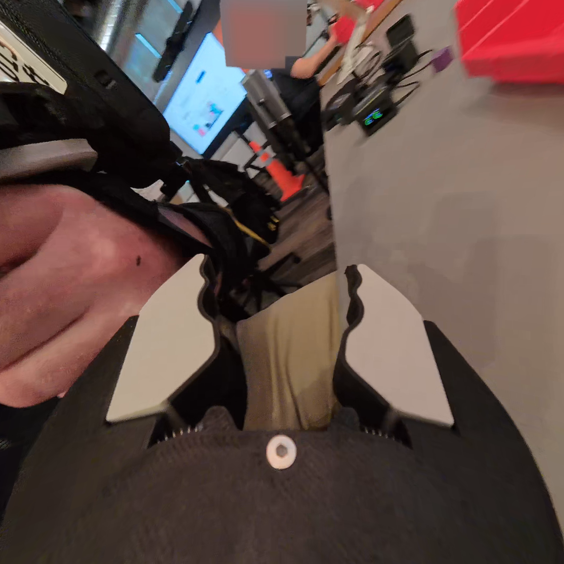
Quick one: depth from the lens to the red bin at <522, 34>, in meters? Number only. 0.29
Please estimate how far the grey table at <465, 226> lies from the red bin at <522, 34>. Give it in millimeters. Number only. 271
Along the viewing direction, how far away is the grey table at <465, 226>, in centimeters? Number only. 23
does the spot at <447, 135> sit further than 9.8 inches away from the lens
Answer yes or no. yes
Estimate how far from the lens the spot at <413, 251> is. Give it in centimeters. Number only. 26
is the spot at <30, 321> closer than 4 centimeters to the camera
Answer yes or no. no
